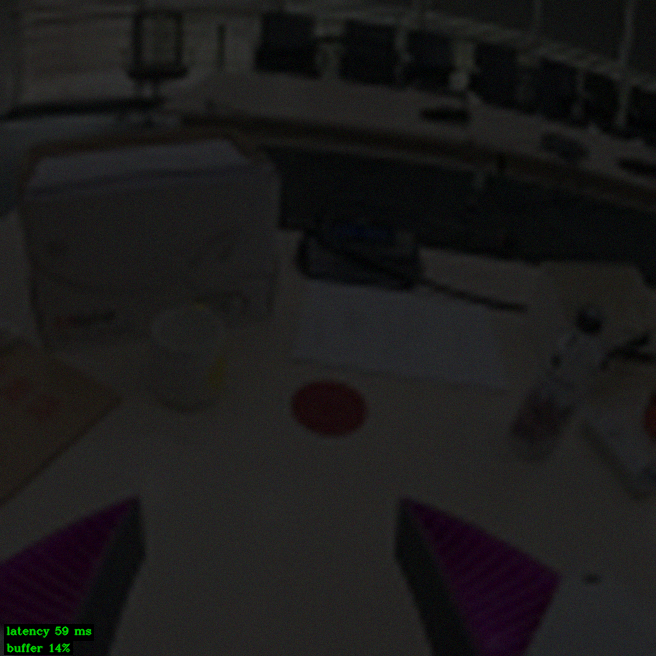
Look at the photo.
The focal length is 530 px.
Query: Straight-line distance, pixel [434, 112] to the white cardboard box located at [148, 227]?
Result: Around 170 cm.
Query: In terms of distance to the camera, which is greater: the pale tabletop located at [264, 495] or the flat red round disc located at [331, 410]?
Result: The flat red round disc.
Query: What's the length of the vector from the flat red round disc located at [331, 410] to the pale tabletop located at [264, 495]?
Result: Around 15 cm.
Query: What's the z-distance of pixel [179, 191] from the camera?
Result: Around 57 cm.
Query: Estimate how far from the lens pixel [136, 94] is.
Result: Around 413 cm.
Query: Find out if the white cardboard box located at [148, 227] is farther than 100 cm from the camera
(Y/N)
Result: N.
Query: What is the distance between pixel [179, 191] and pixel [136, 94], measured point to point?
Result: Around 431 cm.
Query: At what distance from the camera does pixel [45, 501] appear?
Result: Around 45 cm.
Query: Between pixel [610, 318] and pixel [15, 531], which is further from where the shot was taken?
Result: Pixel [610, 318].
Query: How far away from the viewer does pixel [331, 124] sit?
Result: Around 182 cm.
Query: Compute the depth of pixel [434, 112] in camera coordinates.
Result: Around 196 cm.
